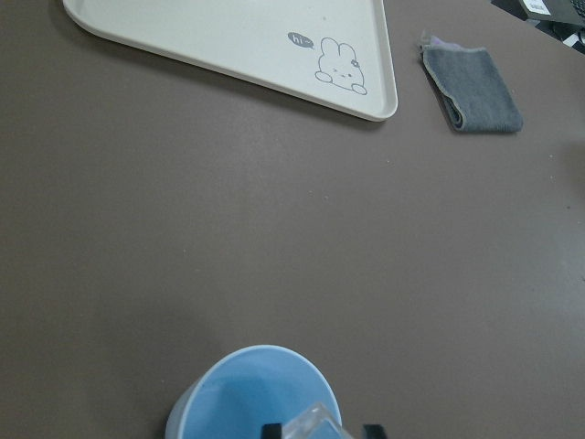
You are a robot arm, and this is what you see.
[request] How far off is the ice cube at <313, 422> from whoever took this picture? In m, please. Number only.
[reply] 0.177
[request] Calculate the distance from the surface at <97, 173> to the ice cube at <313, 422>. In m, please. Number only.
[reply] 0.207
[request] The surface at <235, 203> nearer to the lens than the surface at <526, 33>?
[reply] yes
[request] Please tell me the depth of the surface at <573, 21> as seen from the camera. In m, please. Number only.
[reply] 0.886
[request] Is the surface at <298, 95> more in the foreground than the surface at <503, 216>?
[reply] yes
